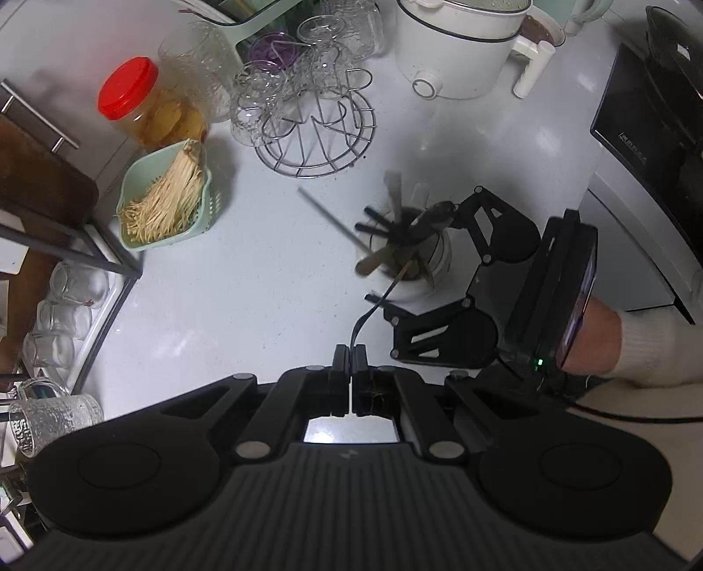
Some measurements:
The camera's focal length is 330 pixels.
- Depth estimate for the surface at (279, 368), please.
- 377mm
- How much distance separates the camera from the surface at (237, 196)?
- 418mm
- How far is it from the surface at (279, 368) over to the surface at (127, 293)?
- 256mm
